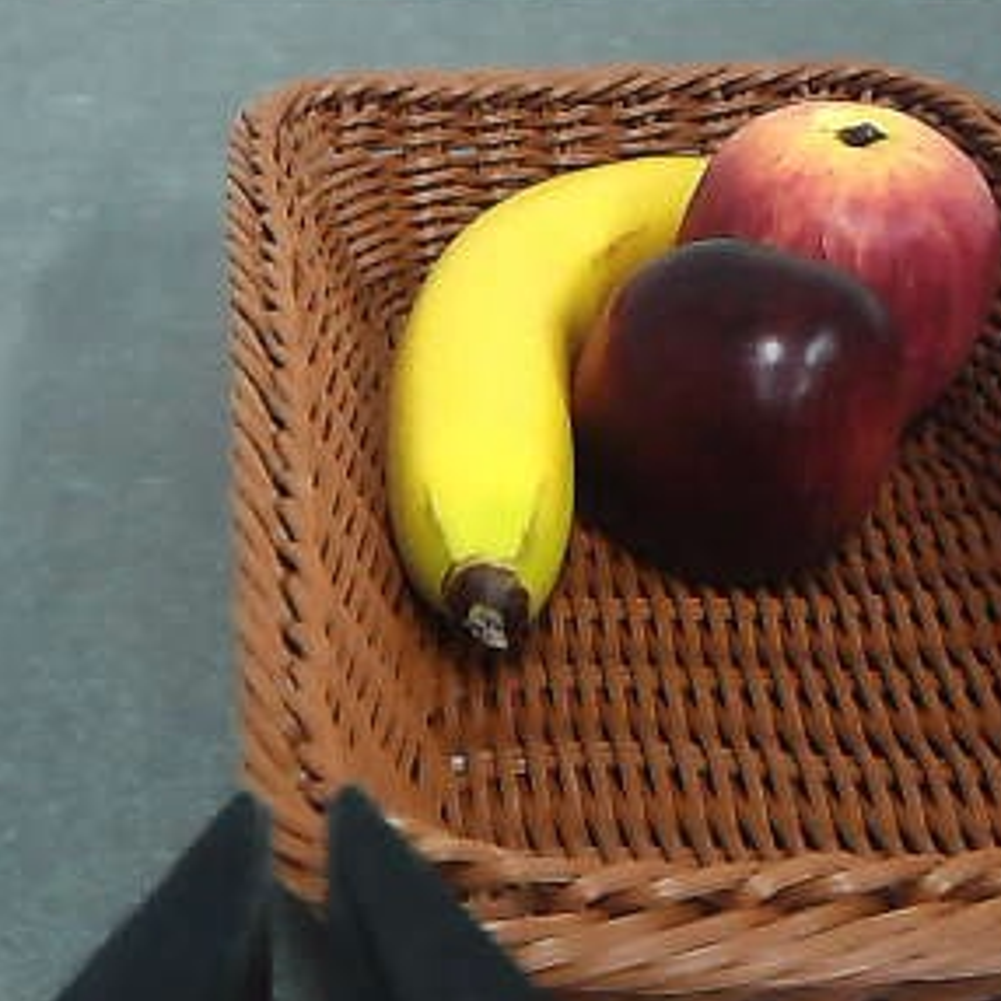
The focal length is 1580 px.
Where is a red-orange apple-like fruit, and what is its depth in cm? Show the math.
Position in the image: (845, 183)
Edge pixels: (740, 131), (982, 321)
Size in pixels = sqrt((982 - 740)^2 + (321 - 131)^2) = 308 px
Physical size ≈ 6.7 cm
Distance from the camera = focal length * physical size / size in pixels = 1580 * 6.7 / 308 = 34.4 cm
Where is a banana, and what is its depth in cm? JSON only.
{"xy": [477, 463], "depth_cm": 29.5}
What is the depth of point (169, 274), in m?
0.471
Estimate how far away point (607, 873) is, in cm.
19.1
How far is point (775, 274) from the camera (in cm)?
30.4
